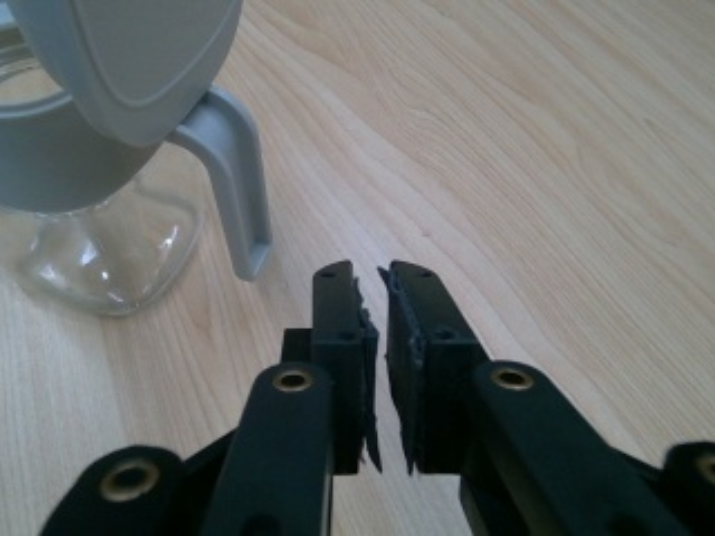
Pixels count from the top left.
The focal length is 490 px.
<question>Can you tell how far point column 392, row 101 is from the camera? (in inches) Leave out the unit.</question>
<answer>11.7</answer>
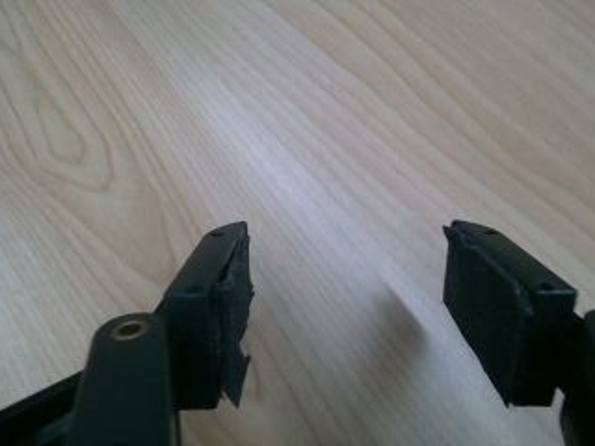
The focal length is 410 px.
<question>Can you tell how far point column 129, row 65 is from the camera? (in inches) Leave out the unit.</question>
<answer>6.1</answer>
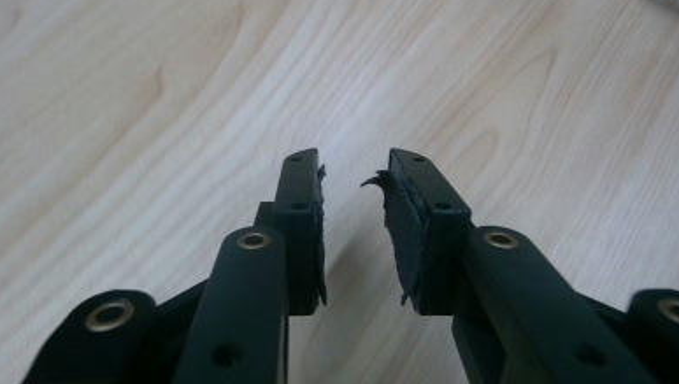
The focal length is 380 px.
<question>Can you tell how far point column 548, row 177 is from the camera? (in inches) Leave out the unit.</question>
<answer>5.3</answer>
